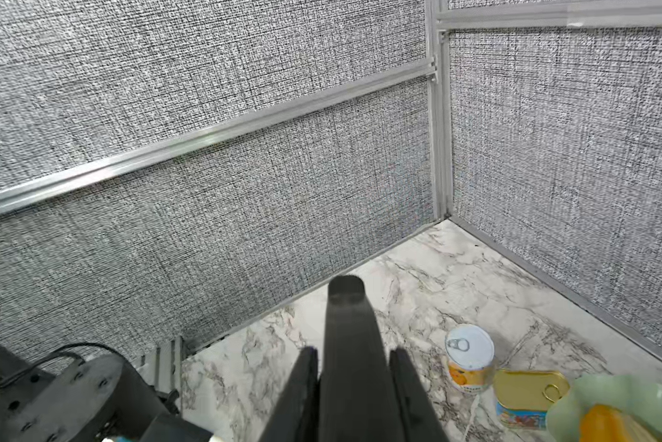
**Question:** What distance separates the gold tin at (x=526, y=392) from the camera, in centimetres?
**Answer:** The gold tin at (x=526, y=392) sits about 44.6 cm away.

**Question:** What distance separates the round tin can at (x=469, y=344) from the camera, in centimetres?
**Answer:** The round tin can at (x=469, y=344) sits about 50.2 cm away.

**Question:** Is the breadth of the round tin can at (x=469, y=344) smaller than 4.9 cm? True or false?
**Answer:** false

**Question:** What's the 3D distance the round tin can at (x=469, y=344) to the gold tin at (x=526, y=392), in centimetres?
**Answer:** It comes to 9.0 cm.

